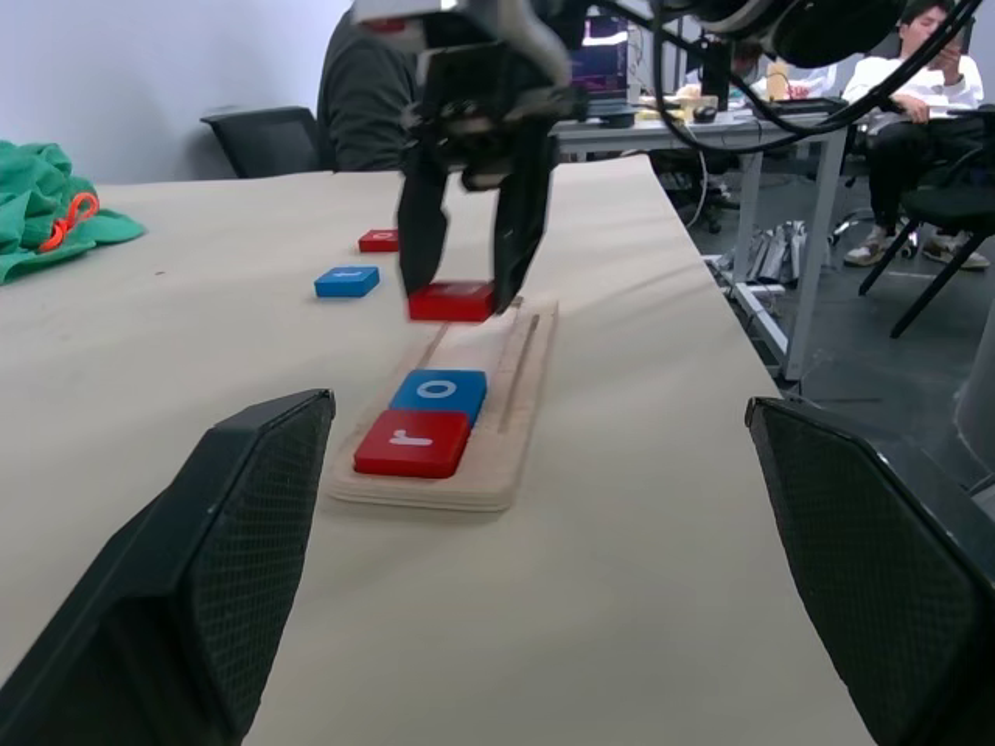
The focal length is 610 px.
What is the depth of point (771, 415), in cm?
9.2
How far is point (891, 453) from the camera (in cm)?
6.9
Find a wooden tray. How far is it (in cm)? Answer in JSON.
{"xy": [516, 353], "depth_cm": 23.9}
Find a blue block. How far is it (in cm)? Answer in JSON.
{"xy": [429, 389], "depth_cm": 21.7}
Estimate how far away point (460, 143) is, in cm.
23.6
